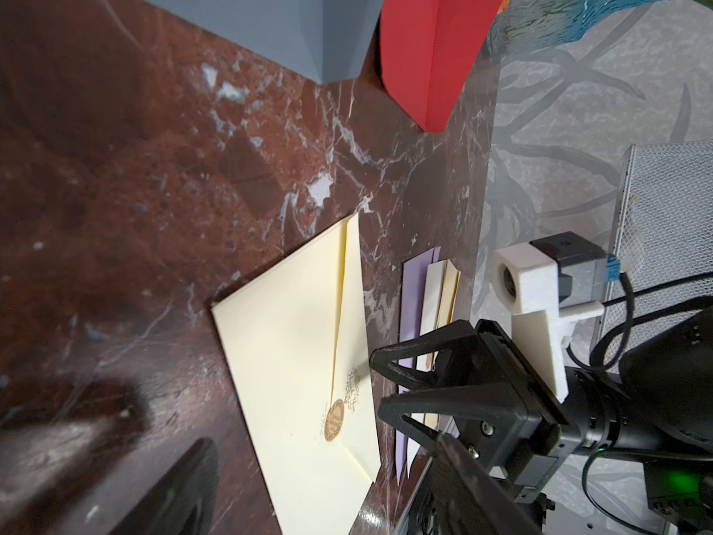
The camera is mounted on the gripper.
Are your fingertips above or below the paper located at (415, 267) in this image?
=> In the image, the fingertips are below the paper located at (415, 267).
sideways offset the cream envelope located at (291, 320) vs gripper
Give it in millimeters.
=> Approximately 16 mm to the left.
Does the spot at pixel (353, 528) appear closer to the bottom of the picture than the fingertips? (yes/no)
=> Yes.
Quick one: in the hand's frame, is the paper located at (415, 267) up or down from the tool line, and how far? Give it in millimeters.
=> For the arm to point straight at the paper located at (415, 267), its up/down shift in gripper coordinates is 42 mm down.
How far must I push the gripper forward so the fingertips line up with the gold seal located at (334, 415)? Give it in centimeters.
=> About 8.0 cm along the axis.
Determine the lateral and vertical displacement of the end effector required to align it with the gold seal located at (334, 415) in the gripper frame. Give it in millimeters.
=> Shift 6 mm to the right and 78 mm down.
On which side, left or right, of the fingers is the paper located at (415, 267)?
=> right
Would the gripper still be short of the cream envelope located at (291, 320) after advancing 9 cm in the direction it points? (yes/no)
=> No.
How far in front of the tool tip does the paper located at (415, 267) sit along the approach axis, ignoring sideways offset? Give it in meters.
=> That'd be 0.213 m.
